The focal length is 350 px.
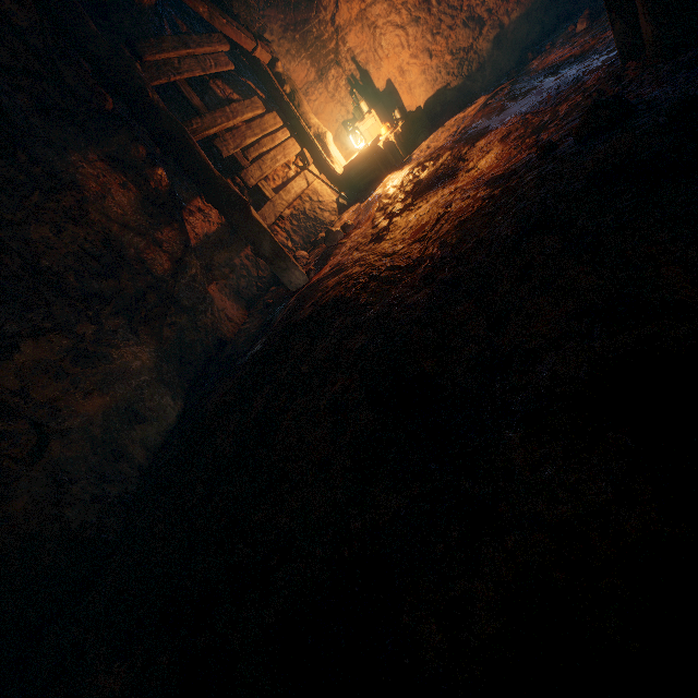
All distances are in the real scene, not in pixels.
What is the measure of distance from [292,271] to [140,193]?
6.49ft

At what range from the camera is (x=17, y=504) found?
2.38m

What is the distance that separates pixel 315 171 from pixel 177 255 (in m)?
3.38

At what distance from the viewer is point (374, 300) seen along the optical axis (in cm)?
267

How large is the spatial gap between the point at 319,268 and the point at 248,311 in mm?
1377

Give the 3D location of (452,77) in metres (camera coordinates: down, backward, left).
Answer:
(-5.12, -6.60, -1.95)

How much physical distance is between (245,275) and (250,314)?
25.2 inches

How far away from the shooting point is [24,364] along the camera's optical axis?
302 cm

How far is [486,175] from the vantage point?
338 cm

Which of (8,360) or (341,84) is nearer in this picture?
(8,360)

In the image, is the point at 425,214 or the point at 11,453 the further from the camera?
the point at 425,214

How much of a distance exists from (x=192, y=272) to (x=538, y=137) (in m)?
4.16

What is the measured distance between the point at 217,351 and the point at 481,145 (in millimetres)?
4116

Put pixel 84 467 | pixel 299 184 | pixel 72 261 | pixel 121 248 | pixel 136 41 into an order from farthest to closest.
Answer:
1. pixel 299 184
2. pixel 136 41
3. pixel 121 248
4. pixel 72 261
5. pixel 84 467

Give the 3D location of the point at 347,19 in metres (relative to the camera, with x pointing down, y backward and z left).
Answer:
(-6.40, -6.77, 0.03)

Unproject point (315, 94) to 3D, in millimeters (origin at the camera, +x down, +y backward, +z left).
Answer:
(-5612, -7691, 733)

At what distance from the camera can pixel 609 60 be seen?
3393mm

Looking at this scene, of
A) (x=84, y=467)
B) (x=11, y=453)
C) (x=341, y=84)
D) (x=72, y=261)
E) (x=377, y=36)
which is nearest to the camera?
(x=11, y=453)

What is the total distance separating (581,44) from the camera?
15.7 ft

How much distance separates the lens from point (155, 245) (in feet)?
13.8

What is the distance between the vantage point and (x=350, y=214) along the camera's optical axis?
19.4 ft

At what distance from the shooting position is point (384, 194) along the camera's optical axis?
5086 mm

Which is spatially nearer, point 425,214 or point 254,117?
point 425,214
